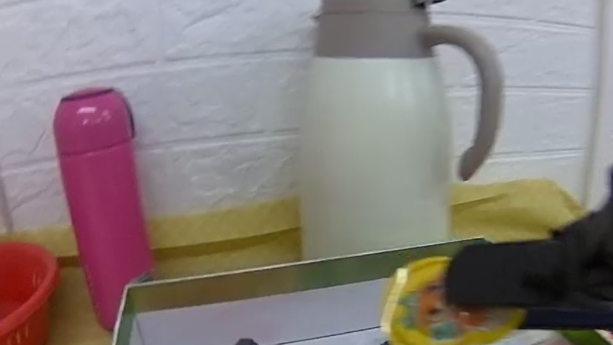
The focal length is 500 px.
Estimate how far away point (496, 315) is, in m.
0.13
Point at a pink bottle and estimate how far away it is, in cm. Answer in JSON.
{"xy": [91, 120], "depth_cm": 32.0}
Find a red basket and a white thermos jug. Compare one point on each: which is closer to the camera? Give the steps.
Red basket: pixel (22, 273), depth ~ 38.7 cm
White thermos jug: pixel (375, 132), depth ~ 34.9 cm
Comparison: 34.9 < 38.7
Closer: white thermos jug
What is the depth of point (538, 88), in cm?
49.6
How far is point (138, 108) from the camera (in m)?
0.40
